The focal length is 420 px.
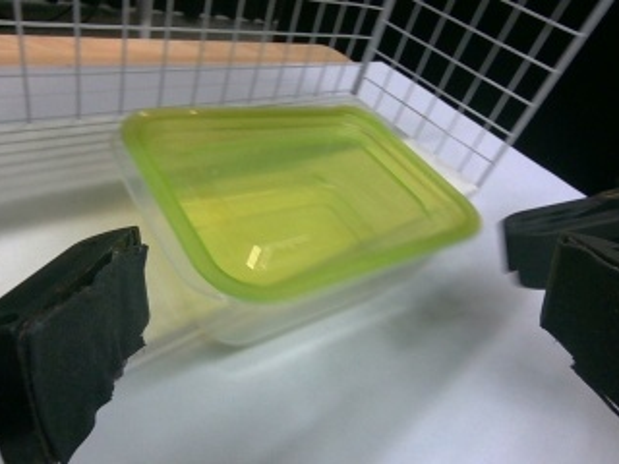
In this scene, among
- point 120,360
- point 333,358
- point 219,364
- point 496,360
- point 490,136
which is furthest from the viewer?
point 490,136

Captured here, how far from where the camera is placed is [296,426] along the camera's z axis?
168mm

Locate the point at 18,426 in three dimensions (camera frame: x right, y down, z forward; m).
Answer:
(-0.037, 0.025, 0.053)

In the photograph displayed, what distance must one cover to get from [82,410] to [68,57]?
0.32m

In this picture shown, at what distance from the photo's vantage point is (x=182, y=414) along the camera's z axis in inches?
6.17

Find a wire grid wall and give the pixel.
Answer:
[476, 78]

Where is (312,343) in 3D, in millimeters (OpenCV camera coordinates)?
(1, 53, 200)

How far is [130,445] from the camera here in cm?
14.3

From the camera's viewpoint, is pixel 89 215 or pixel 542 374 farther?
pixel 542 374

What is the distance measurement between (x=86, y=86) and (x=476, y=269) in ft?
0.96

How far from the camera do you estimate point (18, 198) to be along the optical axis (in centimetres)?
18.7

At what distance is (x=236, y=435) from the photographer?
6.19 inches

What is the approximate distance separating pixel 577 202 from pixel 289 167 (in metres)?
0.15

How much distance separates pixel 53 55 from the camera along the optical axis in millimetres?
296

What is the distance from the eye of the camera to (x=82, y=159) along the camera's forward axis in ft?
0.72

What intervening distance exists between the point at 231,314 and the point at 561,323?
0.14 m

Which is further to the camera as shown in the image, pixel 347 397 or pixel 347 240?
pixel 347 240

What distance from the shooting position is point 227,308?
0.19m

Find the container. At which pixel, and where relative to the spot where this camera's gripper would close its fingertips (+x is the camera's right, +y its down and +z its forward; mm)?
(302,203), offset (-13, -23, 134)
